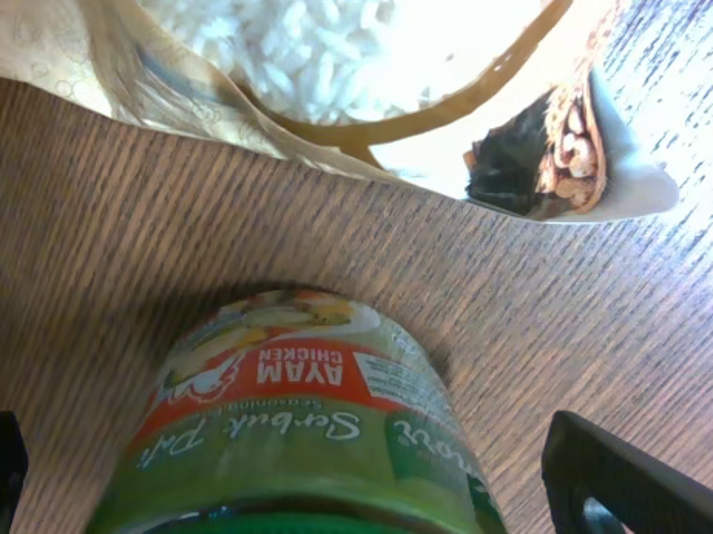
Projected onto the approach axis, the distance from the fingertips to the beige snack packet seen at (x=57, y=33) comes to 2.2 centimeters.
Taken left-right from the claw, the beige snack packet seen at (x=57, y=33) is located 4.0 centimeters left.
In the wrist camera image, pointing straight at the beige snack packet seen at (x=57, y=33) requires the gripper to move up.
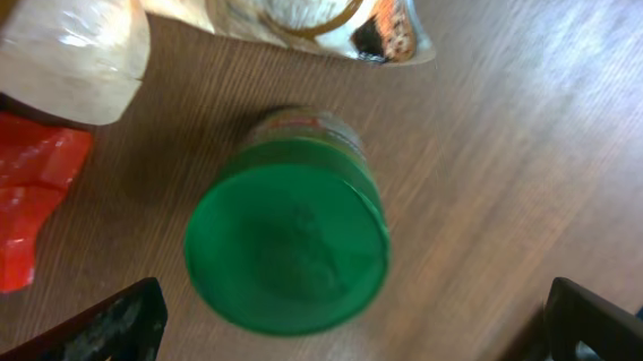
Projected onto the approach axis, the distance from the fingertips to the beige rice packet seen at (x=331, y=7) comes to 7.4 centimeters.
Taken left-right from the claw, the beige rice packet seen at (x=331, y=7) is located 1.1 centimeters left.
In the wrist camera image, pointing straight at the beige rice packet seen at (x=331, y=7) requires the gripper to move up.
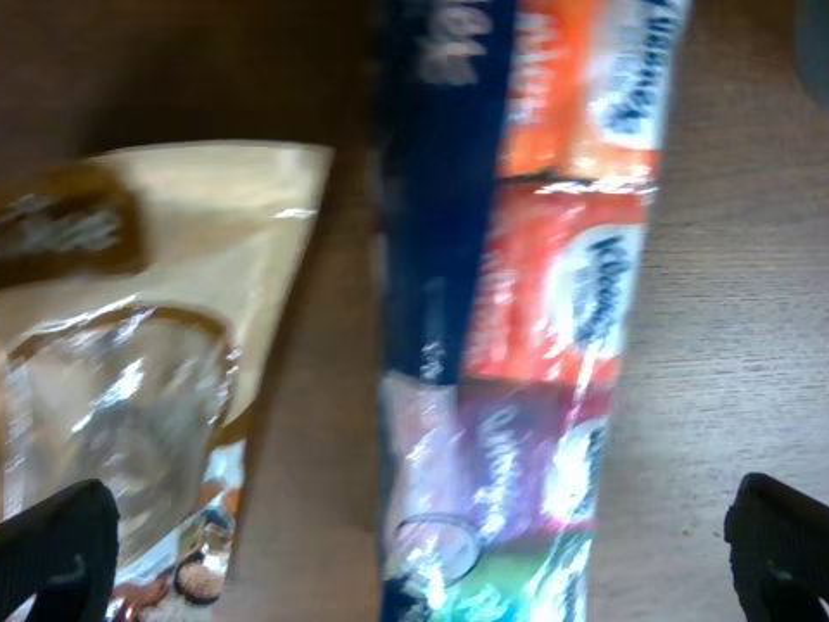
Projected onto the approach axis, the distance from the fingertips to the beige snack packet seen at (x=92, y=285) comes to 5.7 centimeters.
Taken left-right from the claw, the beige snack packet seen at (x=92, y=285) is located 8.8 centimeters left.
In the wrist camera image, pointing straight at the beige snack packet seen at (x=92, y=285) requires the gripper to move up.
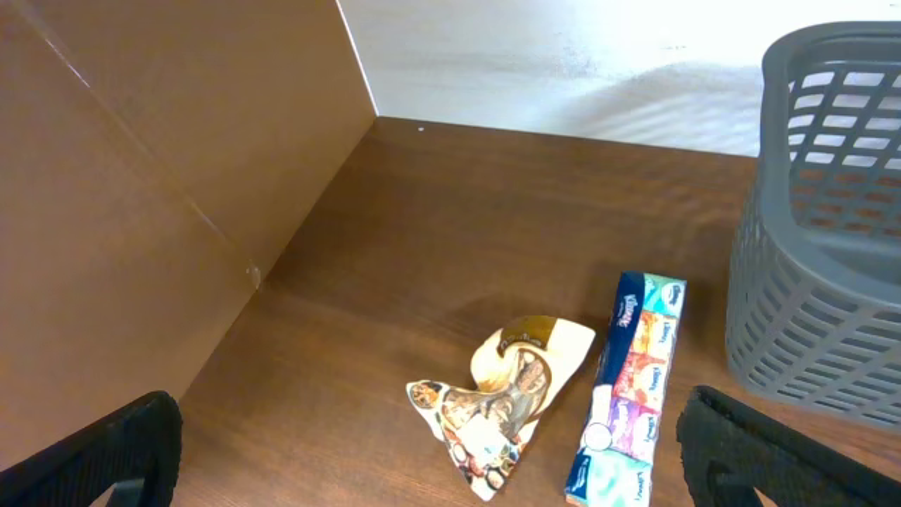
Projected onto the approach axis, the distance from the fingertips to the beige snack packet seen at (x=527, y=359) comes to 34.5 centimeters.
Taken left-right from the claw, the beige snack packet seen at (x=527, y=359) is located 8.6 centimeters right.
